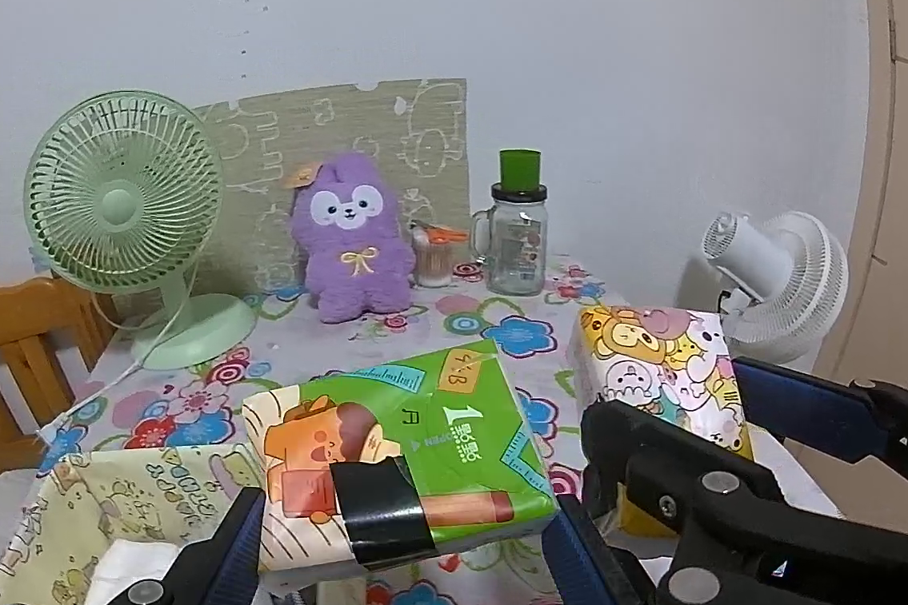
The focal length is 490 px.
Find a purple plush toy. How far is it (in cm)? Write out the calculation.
Location: (344, 222)
Edges: (305, 250), (398, 225)
Size in pixels = sqrt((398 - 305)**2 + (250 - 225)**2) = 96 px
True size ~ 12.1 cm
Distance from the camera = focal length * true size / size in pixels = 490 * 12.1 / 96 = 61.8 cm
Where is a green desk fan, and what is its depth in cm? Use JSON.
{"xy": [122, 193], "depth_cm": 38.7}
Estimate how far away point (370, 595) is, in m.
0.291
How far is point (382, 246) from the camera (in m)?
0.590
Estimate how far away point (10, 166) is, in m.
0.507
